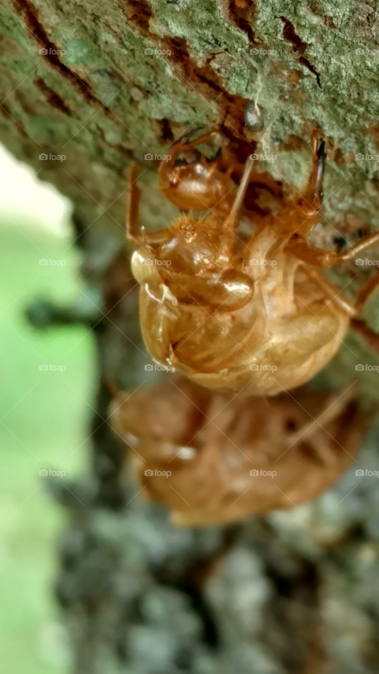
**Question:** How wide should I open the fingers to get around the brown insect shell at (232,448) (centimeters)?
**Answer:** 1.0 cm

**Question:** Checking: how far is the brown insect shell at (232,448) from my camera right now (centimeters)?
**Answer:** 7.5 cm

